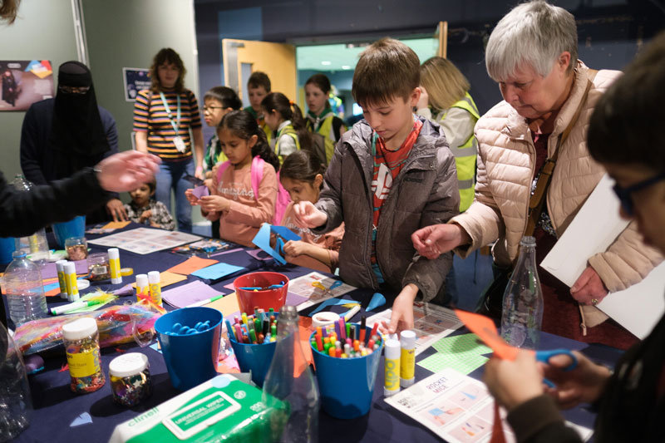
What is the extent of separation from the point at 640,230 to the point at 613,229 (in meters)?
0.80

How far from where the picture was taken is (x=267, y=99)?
13.2 feet

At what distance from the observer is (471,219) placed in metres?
1.47

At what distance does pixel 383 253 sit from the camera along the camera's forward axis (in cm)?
165

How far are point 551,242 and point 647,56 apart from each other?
1.06m

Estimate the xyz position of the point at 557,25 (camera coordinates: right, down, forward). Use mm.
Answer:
(667, -582, 1276)

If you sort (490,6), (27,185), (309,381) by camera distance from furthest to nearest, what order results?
(490,6), (27,185), (309,381)

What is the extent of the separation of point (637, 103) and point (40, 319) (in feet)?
5.37

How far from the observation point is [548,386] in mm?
698

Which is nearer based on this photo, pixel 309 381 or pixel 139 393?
pixel 309 381

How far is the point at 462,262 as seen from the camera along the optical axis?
4.86 m

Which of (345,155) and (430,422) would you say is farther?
(345,155)

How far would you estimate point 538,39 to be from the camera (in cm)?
126

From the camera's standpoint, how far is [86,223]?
3008 millimetres

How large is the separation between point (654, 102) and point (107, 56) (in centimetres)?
522

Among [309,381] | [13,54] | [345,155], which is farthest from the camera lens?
[13,54]

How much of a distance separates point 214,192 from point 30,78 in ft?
8.05

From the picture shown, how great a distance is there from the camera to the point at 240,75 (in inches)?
252

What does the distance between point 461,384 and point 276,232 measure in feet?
3.81

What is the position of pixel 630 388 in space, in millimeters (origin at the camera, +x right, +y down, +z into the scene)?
(412, 231, 595)

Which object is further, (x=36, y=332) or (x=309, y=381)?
(x=36, y=332)

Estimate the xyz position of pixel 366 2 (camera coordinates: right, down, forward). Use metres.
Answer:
(0.47, -2.96, 5.82)

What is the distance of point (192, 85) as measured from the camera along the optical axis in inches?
215
